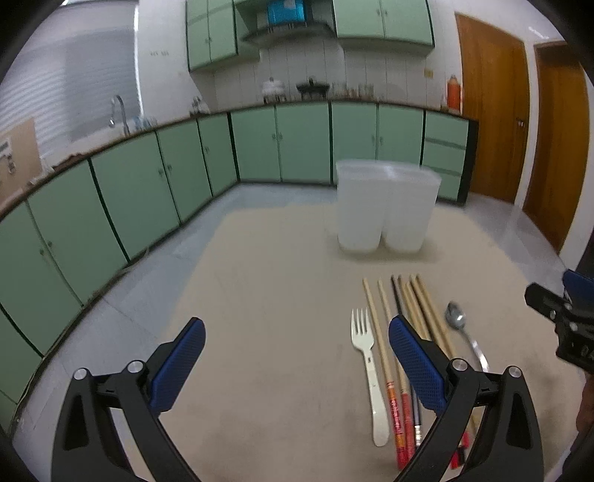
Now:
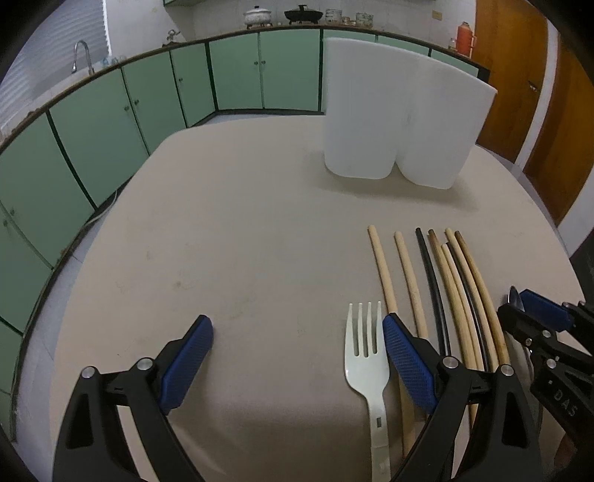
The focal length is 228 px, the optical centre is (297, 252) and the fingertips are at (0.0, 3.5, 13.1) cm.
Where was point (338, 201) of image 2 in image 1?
[347, 265]
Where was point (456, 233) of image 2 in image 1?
[417, 275]
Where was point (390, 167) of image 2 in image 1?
[378, 242]
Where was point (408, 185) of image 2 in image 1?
[391, 252]
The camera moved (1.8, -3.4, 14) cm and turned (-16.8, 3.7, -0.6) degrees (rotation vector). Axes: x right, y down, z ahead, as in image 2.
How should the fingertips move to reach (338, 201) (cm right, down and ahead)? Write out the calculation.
Match in image 1: (347, 265)
Lens distortion: small
Without the rotation = (347, 265) rotated by (16.8, -3.7, 0.6) degrees = (333, 198)
Shift in x = 333 - 338 = -5 px, too small to triangulate
Depth ≈ 17.7 cm
Right of the camera ≈ 3.3 cm
Down from the camera ≈ -4.1 cm
From the fingertips = (right, down, depth) - fingertips = (3.3, -4.1, 17.7) - (0.0, 3.5, 13.1) = (3.3, -7.6, 4.6) cm
Would the fingertips close on that exact spot? no
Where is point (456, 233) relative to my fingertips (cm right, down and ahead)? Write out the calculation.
Match in image 1: (417, 275)
Lens distortion: too large to triangulate
Depth ≈ 15.3 cm
Right of the camera ≈ 13.0 cm
Down from the camera ≈ -1.6 cm
From the fingertips = (right, down, depth) - fingertips = (13.0, -1.6, 15.3) - (0.0, 3.5, 13.1) = (13.0, -5.1, 2.2) cm
Would the fingertips close on that exact spot? no
